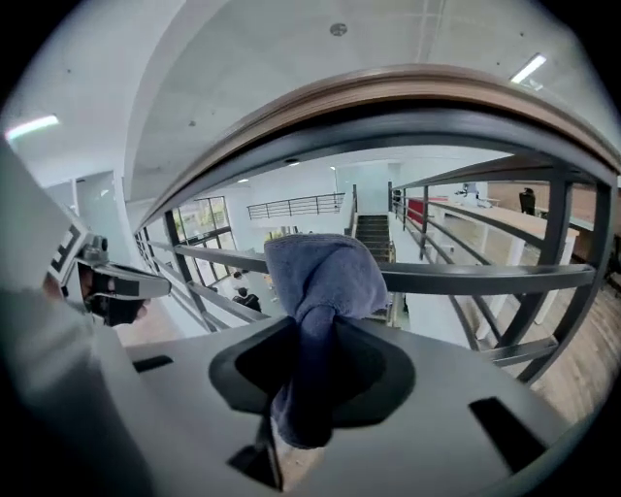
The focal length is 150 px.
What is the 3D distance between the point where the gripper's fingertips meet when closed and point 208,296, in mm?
554

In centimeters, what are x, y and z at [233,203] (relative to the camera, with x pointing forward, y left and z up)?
(773.2, 454.2, 240.1)

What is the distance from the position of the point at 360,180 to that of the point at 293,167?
132.92 inches

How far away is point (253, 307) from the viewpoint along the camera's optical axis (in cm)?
353.2

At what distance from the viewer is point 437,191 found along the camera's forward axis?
4118 millimetres

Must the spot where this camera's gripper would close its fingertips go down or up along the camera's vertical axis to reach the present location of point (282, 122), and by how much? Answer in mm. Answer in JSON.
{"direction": "up", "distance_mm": 210}

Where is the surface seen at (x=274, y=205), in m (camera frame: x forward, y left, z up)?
(7.720, 2.059, 2.160)

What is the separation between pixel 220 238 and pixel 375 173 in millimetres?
8798

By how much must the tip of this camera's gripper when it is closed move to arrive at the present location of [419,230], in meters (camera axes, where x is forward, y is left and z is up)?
(1.487, -1.361, 0.232)

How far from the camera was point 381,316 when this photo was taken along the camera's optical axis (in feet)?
11.173

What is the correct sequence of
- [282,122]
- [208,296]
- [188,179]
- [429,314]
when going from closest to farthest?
1. [282,122]
2. [188,179]
3. [208,296]
4. [429,314]

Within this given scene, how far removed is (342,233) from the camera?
161.18 inches

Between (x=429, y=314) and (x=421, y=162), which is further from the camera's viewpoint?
(x=421, y=162)

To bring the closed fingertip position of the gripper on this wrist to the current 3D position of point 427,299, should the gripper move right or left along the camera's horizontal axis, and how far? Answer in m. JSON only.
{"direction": "right", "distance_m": 1.024}

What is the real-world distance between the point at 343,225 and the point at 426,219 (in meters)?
2.992

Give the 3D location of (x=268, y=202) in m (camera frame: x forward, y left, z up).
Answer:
(7.914, 2.456, 2.396)

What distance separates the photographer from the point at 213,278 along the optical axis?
22.945 ft

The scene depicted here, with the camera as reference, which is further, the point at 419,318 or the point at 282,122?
the point at 419,318

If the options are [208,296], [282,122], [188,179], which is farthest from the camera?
[208,296]

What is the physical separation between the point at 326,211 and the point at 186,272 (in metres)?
6.450

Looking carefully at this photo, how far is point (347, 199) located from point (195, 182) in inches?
198.96

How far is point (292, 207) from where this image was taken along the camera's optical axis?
23.933 feet

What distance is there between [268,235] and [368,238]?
24.409 feet

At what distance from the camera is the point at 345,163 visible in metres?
5.606

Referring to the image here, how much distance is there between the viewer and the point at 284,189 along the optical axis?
23.815ft

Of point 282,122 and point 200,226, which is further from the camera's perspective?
point 200,226

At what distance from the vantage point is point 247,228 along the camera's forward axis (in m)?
8.774
